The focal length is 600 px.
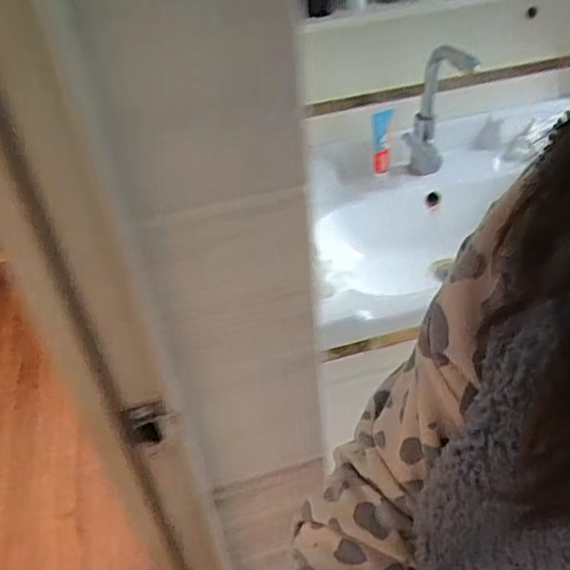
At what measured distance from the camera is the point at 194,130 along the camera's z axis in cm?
42.3

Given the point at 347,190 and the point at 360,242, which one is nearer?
the point at 360,242

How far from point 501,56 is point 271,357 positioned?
3.333ft

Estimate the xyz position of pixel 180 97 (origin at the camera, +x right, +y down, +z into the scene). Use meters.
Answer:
(-0.065, -0.116, 0.368)

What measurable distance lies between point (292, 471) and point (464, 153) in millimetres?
860

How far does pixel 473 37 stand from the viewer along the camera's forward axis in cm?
114.7

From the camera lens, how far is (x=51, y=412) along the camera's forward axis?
1.64 m

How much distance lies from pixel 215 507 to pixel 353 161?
2.759 feet

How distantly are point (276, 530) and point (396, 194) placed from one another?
2.363ft

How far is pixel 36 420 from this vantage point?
1674 millimetres

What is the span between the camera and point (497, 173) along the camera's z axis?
123.7 cm

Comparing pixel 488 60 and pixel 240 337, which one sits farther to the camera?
pixel 488 60

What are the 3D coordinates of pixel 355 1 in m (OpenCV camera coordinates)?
(0.122, -0.493, 1.038)

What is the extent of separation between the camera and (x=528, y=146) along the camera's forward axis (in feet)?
4.14

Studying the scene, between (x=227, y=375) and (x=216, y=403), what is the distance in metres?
0.03

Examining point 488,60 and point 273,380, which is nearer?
point 273,380

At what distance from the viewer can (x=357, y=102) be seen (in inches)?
45.54

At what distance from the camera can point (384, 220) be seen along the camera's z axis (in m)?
1.14

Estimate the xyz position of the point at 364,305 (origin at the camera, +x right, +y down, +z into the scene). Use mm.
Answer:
(115, 29, 867)

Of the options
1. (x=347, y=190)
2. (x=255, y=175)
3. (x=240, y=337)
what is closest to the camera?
(x=240, y=337)

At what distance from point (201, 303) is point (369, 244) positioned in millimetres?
714

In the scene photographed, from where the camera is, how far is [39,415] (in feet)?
5.46

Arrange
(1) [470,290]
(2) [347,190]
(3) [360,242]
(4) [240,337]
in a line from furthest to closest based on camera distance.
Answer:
1. (2) [347,190]
2. (3) [360,242]
3. (4) [240,337]
4. (1) [470,290]
